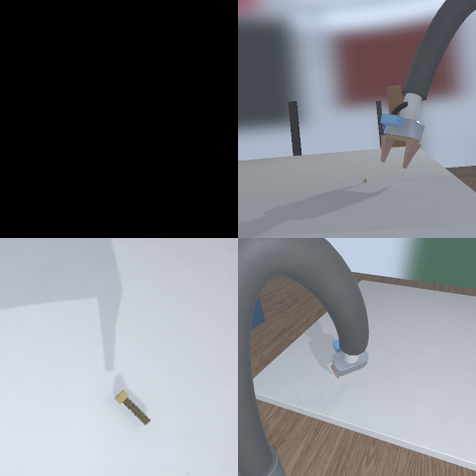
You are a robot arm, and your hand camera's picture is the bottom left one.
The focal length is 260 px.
### What's the depth of the surface at (158, 386) in this frame (inches)?
6.7 inches.

### What's the depth of the bolt at (132, 407) in this frame (inches)?
5.9 inches.

### What's the depth of the surface at (28, 278) in this frame (inches)?
6.8 inches.

### What's the depth of the surface at (78, 459) in this frame (inches)?
5.1 inches.

### What's the depth of the surface at (81, 308) in this frame (inches)?
6.9 inches.

### What's the depth of the surface at (45, 276) in this frame (inches)?
7.0 inches.

